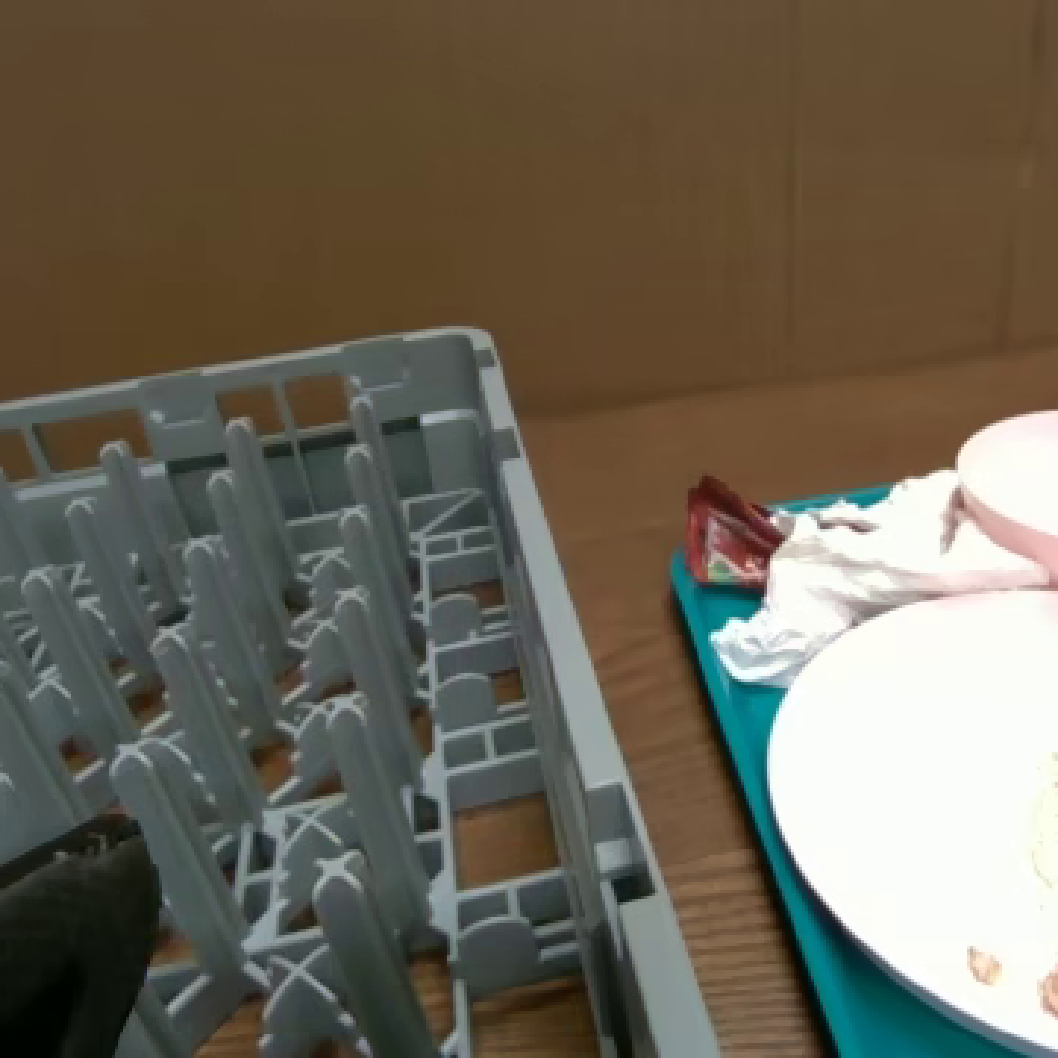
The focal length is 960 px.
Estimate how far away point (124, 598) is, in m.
0.382
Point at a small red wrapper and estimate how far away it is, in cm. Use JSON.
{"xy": [736, 539], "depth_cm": 40.8}
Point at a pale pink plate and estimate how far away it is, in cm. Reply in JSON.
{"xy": [956, 689], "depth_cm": 33.8}
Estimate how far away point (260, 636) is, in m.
0.395
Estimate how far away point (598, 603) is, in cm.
43.0
